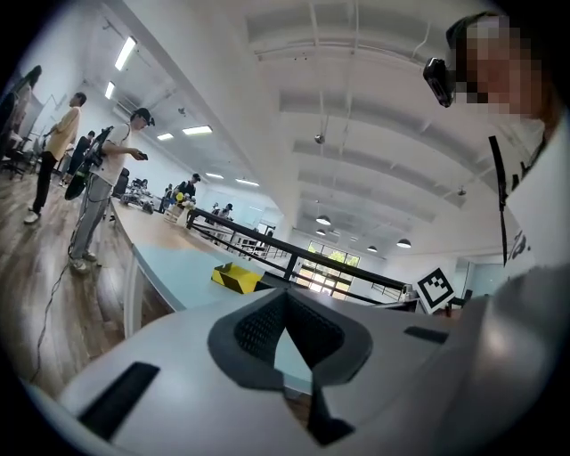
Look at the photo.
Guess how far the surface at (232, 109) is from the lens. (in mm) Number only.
1390

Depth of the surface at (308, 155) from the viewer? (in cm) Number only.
366.1

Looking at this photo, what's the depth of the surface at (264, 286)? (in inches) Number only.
18.8

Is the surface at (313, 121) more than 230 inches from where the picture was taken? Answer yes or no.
No

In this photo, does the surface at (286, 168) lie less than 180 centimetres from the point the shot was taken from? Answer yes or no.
No

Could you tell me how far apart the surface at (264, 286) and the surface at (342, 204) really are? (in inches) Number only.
215.8

